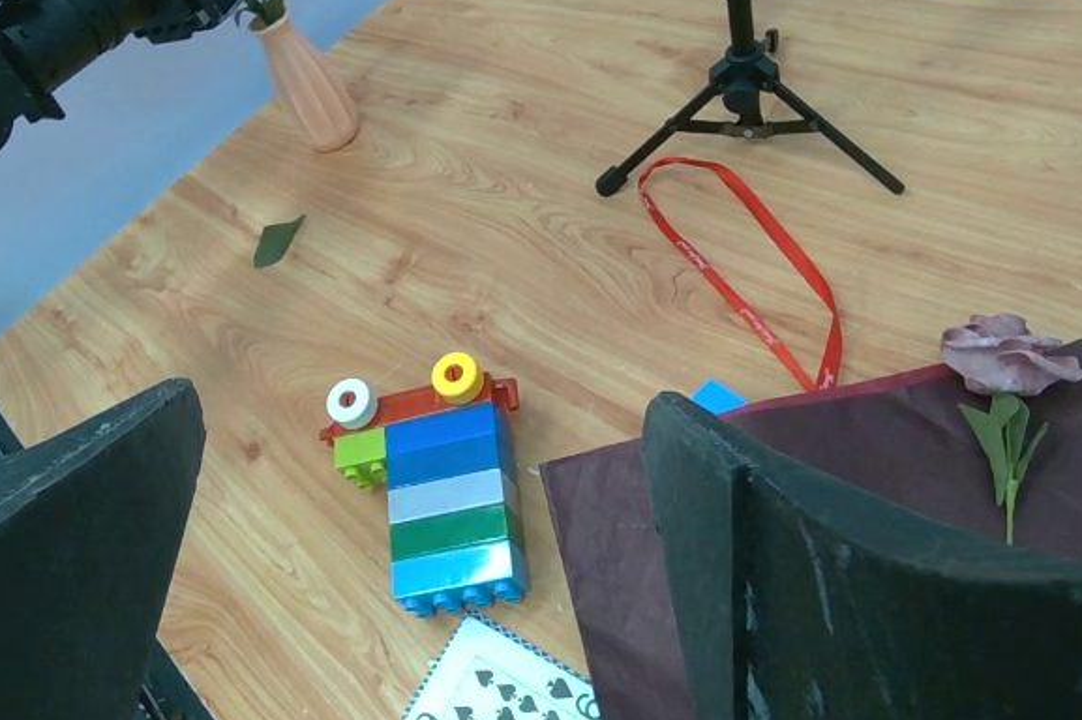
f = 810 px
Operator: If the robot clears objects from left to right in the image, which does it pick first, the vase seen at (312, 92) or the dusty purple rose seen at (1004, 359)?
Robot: the vase
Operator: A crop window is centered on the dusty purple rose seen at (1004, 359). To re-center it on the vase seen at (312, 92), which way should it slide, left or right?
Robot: left
